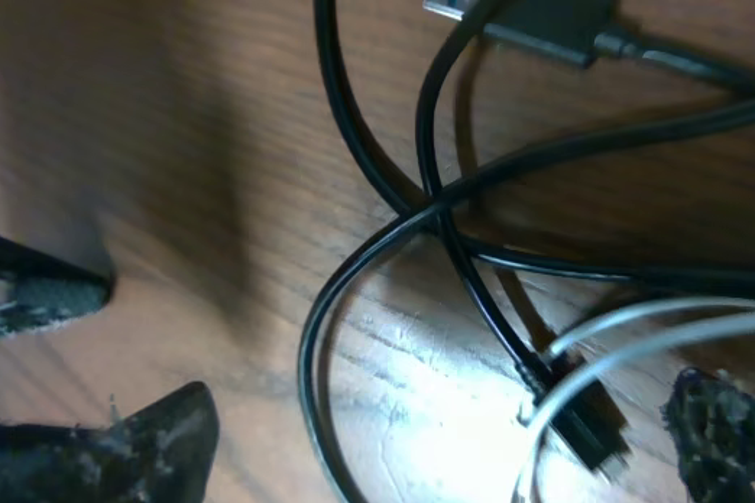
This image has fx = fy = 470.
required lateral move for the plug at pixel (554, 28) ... Right.
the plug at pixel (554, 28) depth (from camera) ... 0.10 metres.
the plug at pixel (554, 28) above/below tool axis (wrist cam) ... Up: 0.07 metres.
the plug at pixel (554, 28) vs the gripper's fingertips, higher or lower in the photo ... Higher.
